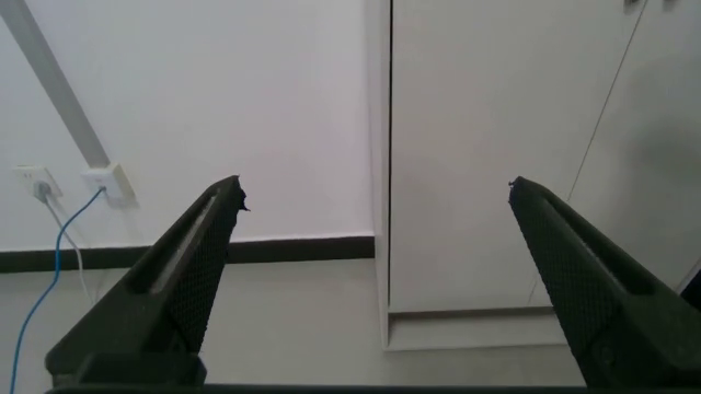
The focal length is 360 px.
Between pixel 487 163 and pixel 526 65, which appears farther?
pixel 487 163

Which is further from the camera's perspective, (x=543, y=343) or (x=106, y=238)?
(x=106, y=238)

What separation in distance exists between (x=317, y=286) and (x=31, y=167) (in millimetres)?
695

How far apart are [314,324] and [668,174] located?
69.4 cm

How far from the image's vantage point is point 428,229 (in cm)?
54.3

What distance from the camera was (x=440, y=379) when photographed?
0.689 metres

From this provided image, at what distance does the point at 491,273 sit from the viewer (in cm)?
60.8

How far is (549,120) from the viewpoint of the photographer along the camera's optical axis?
0.442 metres

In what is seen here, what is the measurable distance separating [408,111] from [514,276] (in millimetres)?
374

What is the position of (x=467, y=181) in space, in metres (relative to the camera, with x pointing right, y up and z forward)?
(0.166, 0.027, 0.493)

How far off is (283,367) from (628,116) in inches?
28.89

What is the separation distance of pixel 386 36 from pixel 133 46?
20.74 inches

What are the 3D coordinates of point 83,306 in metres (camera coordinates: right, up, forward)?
(-0.651, -0.263, 0.873)

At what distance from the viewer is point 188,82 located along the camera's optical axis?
0.688 m

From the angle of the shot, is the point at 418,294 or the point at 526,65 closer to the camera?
the point at 526,65

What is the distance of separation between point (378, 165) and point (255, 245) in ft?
1.689

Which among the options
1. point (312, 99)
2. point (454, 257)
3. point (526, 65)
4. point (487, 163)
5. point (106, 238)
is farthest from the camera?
point (106, 238)

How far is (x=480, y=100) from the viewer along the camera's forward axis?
424 mm

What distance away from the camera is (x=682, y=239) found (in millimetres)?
571

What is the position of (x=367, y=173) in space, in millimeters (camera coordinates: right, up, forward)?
(45, 62, 801)

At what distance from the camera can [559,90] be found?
1.379 feet

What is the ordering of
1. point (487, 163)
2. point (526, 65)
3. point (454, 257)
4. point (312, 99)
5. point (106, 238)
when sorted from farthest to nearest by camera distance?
point (106, 238)
point (312, 99)
point (454, 257)
point (487, 163)
point (526, 65)

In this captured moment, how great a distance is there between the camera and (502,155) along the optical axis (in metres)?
0.471
